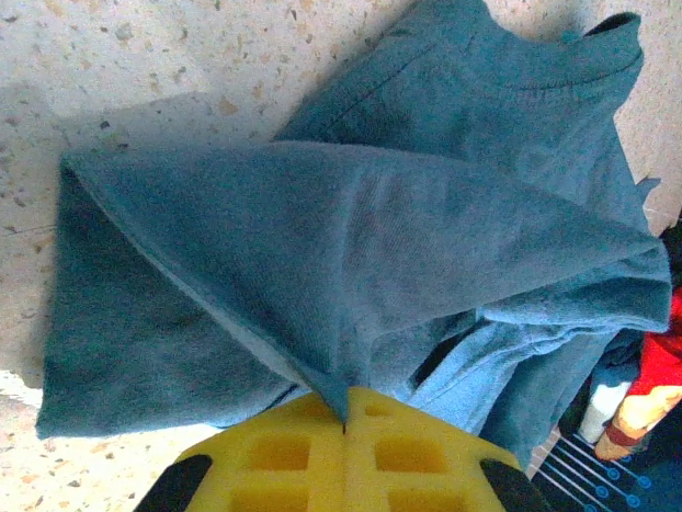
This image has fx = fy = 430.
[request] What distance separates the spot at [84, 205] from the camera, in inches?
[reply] 4
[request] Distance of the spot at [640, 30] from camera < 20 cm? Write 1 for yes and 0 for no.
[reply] 0
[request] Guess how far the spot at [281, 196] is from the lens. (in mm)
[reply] 99
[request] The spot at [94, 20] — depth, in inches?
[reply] 3
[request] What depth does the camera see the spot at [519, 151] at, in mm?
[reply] 177
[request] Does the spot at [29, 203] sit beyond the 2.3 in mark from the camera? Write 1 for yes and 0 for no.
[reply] 1
